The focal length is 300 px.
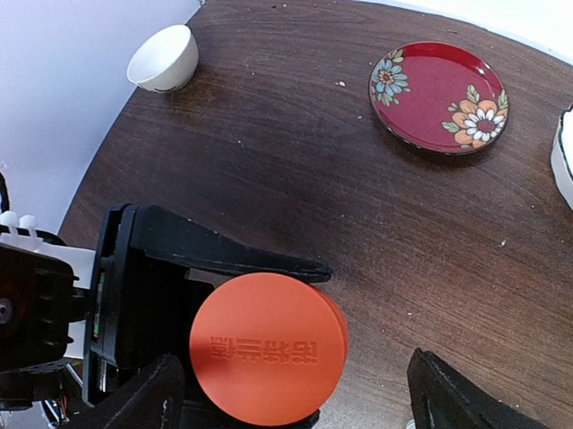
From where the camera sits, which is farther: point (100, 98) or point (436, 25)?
point (100, 98)

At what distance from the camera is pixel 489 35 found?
0.30m

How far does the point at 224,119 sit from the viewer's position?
374mm

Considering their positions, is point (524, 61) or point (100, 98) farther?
point (100, 98)

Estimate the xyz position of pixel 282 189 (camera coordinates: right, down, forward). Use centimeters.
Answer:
(-0.9, -2.4, 32.0)

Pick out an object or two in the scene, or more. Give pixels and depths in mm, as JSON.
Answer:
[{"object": "red flowered plate", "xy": [439, 94], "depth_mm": 292}]

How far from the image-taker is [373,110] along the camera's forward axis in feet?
1.04

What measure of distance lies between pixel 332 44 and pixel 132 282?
0.38m

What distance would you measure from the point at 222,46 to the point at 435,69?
1.056ft

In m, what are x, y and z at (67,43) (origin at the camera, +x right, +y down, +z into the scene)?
(-0.373, -0.283, 0.356)

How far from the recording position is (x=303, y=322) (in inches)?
3.45

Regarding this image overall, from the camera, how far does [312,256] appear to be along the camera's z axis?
290 mm

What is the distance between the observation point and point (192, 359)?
91 millimetres

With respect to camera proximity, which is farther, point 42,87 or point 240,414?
point 42,87

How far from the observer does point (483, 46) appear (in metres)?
0.30

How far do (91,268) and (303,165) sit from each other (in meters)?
0.24

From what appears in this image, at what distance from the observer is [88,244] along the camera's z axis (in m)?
0.39

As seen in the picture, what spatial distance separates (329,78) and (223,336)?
0.34m
